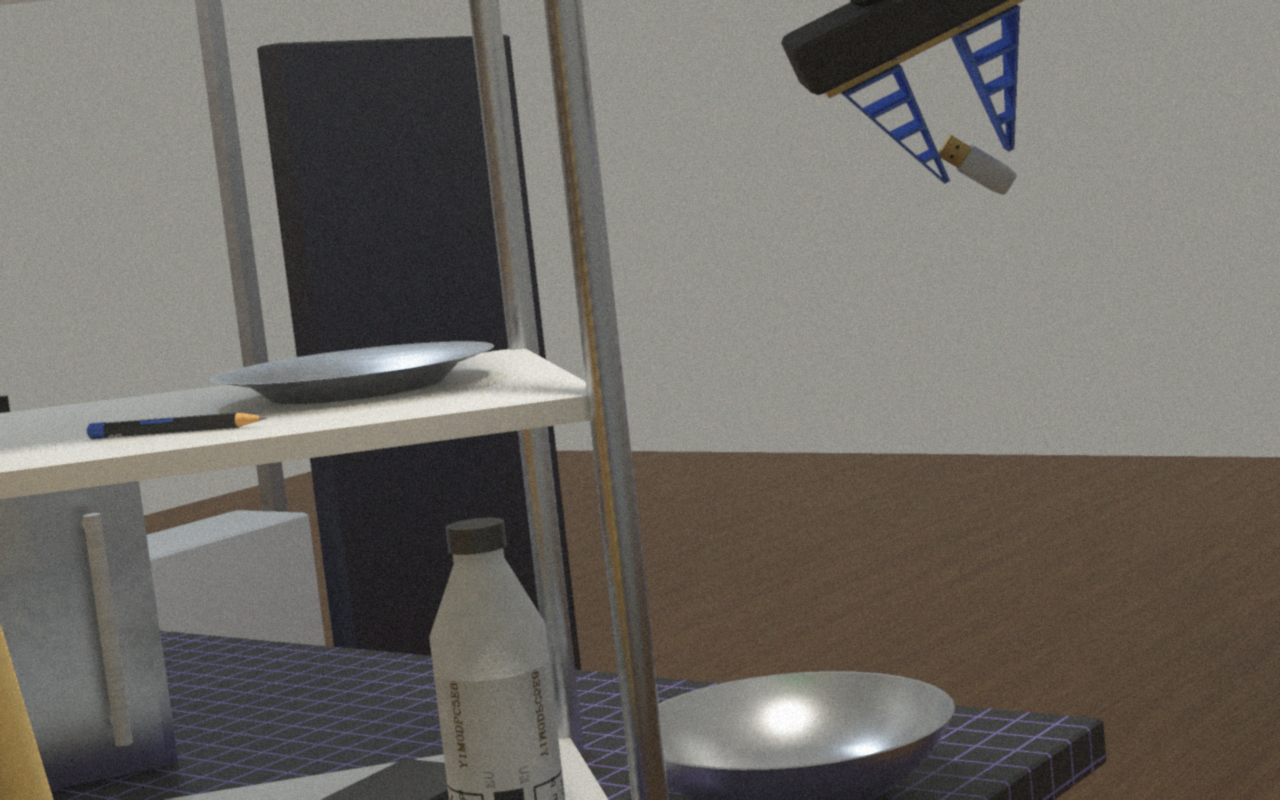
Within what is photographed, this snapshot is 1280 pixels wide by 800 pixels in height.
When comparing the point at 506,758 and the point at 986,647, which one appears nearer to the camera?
the point at 506,758

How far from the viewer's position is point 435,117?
132.83 inches

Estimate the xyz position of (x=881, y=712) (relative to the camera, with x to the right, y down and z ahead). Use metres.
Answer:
(0.146, 0.189, 1.230)

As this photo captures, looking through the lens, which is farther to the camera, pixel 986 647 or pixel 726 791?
pixel 986 647

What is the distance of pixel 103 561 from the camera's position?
1.309 m

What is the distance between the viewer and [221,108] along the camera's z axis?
11.802ft

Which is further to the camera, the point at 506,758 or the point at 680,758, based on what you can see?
the point at 680,758

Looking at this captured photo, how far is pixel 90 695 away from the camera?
1.347m

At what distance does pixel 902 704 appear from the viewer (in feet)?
4.005

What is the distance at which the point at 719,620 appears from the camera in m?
4.266

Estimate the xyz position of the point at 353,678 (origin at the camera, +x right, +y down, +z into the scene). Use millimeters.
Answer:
(-220, 214, 1564)

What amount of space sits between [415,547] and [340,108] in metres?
0.720

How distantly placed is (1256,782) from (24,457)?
2.345 metres

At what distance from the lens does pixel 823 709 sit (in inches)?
49.26

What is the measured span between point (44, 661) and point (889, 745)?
555mm

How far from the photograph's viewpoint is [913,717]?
1207 millimetres

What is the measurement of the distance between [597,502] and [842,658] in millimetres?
2046
